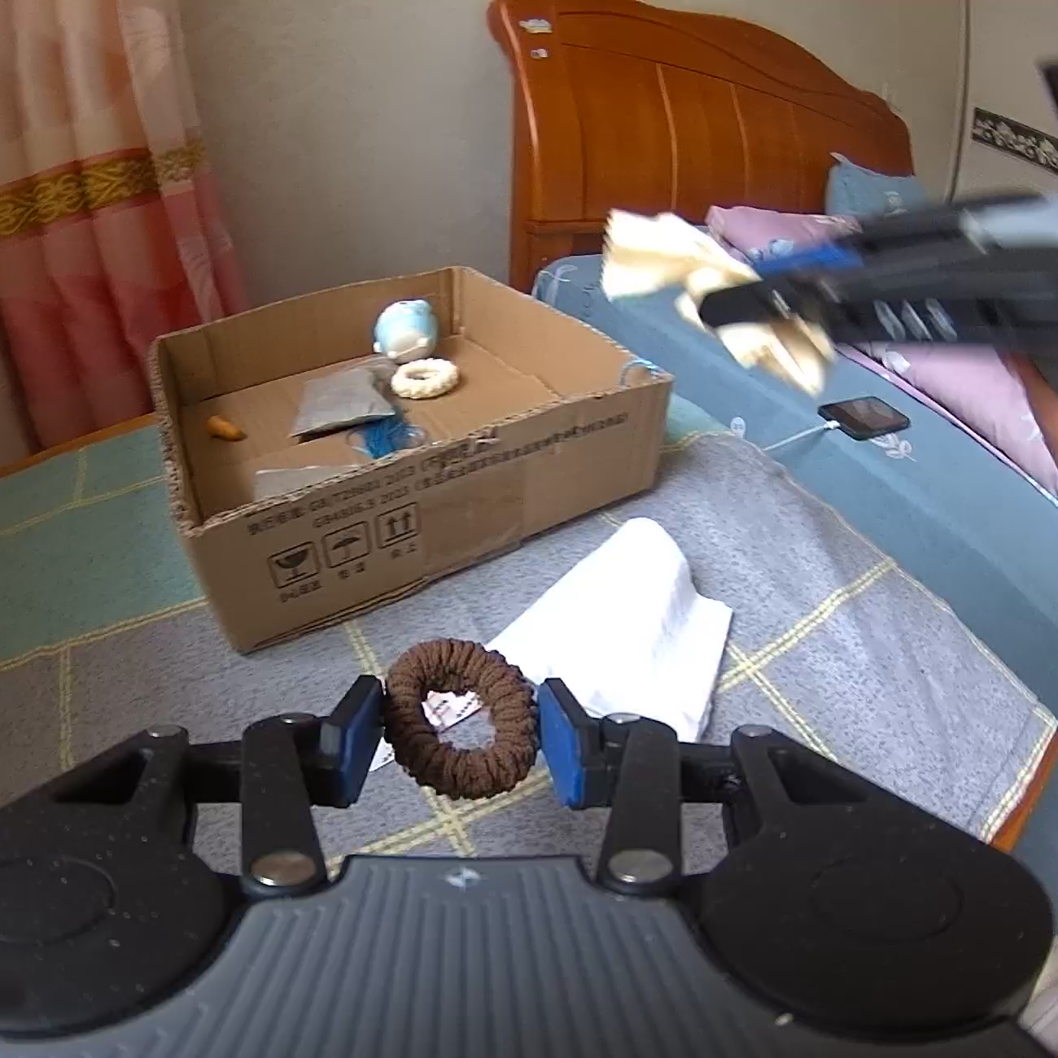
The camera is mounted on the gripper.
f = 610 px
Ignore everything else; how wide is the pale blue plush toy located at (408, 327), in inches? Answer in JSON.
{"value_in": 2.0}
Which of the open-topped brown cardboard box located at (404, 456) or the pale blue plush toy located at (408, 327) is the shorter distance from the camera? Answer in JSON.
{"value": "open-topped brown cardboard box"}
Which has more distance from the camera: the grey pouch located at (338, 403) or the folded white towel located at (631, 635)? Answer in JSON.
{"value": "grey pouch"}
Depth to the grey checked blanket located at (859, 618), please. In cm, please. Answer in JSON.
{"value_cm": 27.4}
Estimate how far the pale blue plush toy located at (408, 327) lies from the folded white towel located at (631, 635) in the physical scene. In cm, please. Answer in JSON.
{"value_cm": 28.9}
